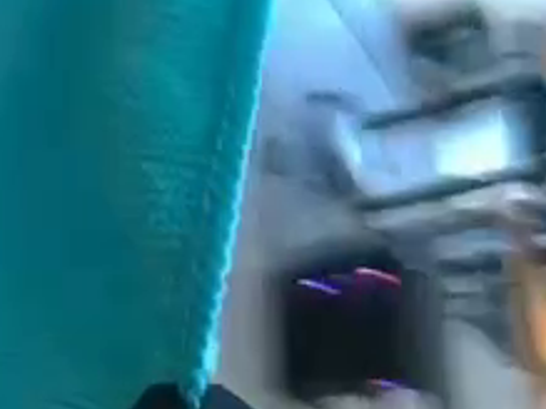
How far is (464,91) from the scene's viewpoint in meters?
3.83

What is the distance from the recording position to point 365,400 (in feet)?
9.85

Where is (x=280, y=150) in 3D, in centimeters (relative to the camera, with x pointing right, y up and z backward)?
(1.6, 19.9, -318.8)

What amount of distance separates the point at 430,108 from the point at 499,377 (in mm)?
1237

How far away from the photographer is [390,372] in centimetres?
272.6

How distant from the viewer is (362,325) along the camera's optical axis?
278.9 cm

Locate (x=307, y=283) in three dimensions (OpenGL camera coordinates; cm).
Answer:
(11.1, -27.6, -287.9)

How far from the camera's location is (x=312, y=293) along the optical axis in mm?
2866

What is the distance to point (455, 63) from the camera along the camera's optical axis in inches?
163.69

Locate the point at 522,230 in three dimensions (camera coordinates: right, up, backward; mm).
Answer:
(904, -109, -3264)

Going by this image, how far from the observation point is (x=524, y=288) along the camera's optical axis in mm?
3190

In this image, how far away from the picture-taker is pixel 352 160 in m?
3.68

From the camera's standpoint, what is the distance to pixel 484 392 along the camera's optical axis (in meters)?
3.23
